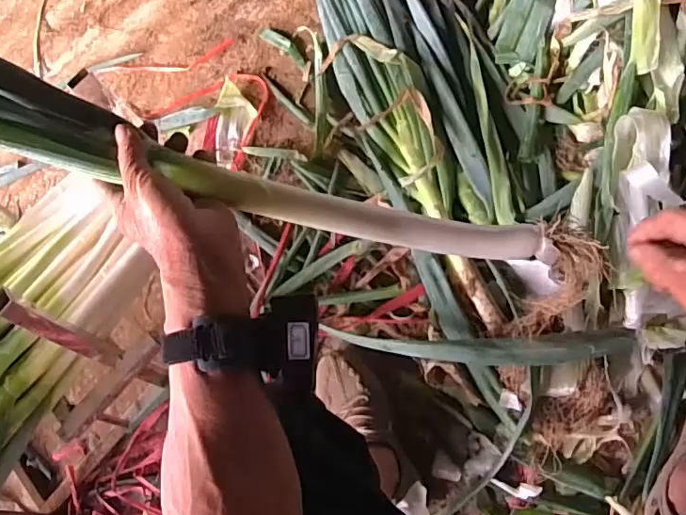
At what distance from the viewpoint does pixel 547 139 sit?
894 mm

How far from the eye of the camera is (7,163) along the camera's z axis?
1.18 metres

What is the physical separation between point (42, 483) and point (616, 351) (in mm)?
979

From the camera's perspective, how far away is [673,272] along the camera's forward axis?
347mm

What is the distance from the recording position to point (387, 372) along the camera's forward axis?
34.16 inches

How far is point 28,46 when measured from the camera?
1.34 metres

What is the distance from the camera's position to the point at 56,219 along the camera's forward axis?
2.536ft

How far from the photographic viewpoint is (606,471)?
2.465 feet

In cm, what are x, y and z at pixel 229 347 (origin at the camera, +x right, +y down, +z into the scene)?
(-7.2, 5.8, 36.0)

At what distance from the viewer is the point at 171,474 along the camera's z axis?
0.34 metres

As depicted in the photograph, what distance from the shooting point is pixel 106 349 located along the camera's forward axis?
742 millimetres

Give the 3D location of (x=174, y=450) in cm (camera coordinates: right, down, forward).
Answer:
(-10.9, 12.7, 34.8)

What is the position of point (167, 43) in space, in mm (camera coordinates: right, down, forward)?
(-413, -470, 1214)
